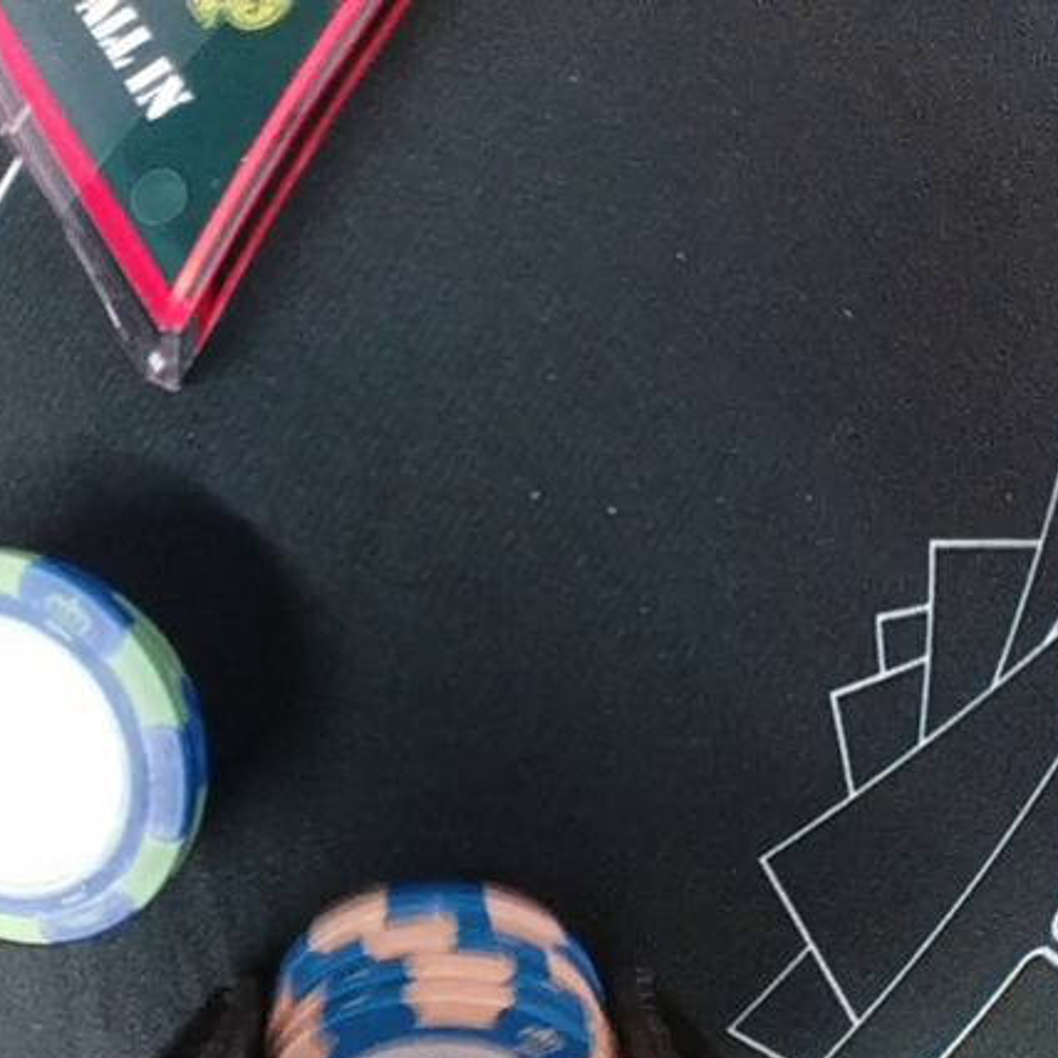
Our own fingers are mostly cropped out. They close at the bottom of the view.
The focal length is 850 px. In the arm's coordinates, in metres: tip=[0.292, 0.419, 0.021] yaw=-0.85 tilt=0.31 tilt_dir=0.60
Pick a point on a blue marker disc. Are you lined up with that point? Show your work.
Blue marker disc: at (16, 717)
Going straight down, the gripper lands at: (439, 1027)
Error right in the image ≈ -0.038 m
Error up in the image ≈ 0.044 m
Image right, in the arm's axes = (cos(yaw), sin(yaw)) = (cos(-0.85), sin(-0.85)) = (0.660, -0.751)
Image up, in the arm's axes = (-sin(yaw), cos(yaw)) = (0.751, 0.660)
Move = error right × image right + error up × image up = -0.038 × (0.660, -0.751) + 0.044 × (0.751, 0.660) = (0.008, 0.058) m
New position = tip + move = (0.292, 0.419) + (0.008, 0.058) = (0.300, 0.477) m
Length of the move = √(0.008² + 0.058²) = 0.059 m
Lined up (within 0.02 m)? 0.059 ≥ 0.02, so no
